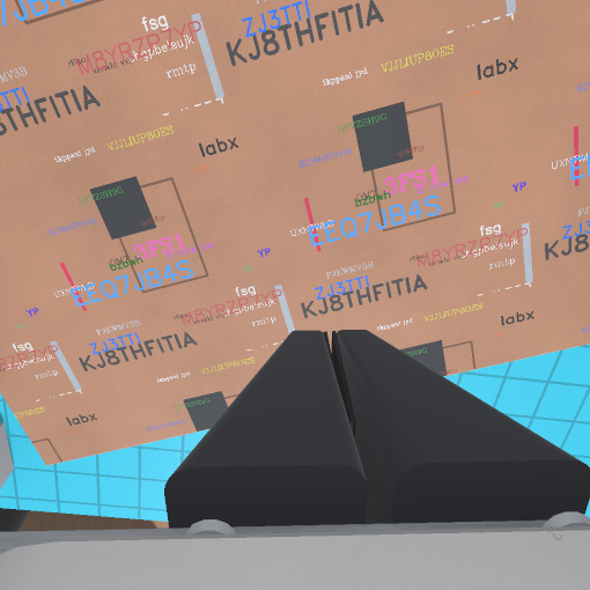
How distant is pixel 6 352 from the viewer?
172mm

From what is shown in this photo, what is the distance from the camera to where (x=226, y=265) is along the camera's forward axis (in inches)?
6.31

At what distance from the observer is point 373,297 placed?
0.546 ft

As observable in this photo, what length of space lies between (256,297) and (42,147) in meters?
0.08

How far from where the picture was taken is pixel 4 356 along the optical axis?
0.567 ft

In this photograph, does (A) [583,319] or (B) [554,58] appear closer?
(B) [554,58]

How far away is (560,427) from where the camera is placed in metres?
0.25

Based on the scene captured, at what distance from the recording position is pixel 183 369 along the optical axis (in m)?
0.18

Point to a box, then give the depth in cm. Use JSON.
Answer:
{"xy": [279, 181], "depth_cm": 14.9}

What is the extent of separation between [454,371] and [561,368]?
0.09 m

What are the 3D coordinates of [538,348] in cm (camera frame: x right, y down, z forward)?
(8.7, 1.9, 17.6)

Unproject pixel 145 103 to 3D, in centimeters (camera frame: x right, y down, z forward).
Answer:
(-4.2, -5.4, 13.9)

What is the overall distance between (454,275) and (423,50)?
6.9 centimetres

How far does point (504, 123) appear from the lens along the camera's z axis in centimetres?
14.3

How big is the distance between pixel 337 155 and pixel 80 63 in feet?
0.25

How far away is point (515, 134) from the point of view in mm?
145

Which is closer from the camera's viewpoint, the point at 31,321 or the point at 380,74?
the point at 380,74
